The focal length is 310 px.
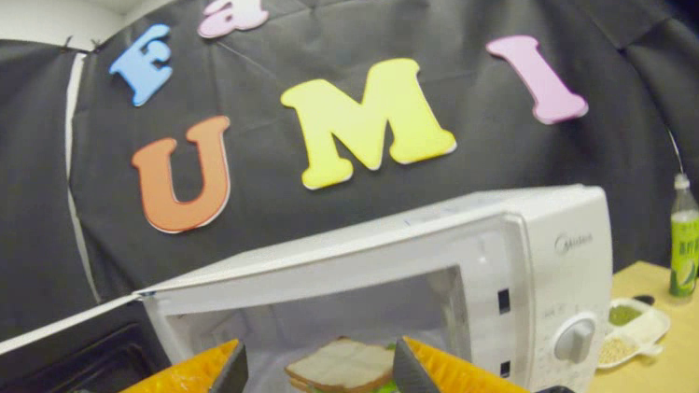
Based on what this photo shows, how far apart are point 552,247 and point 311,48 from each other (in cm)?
70.9

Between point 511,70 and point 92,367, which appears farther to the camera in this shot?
point 511,70

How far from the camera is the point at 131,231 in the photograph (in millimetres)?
631

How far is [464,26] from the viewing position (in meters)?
0.62

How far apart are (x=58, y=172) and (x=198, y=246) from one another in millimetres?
635

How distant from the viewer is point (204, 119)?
65.6cm

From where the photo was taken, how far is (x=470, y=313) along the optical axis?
0.20 metres

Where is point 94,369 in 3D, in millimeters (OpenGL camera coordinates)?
(-168, -128, -110)

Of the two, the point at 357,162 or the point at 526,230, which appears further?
the point at 357,162

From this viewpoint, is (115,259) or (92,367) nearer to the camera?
(92,367)

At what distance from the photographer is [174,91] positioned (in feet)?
2.20

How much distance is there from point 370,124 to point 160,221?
22.00 inches

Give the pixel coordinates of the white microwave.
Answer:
(549, 259)

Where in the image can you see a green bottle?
(684,245)

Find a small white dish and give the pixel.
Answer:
[628,330]

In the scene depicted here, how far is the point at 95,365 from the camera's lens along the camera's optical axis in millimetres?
113

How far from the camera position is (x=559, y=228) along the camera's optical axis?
172mm

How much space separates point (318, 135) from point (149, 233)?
0.50 meters

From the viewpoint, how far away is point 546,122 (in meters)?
0.55

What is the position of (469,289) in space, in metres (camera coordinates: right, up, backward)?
(0.093, -0.076, -0.204)
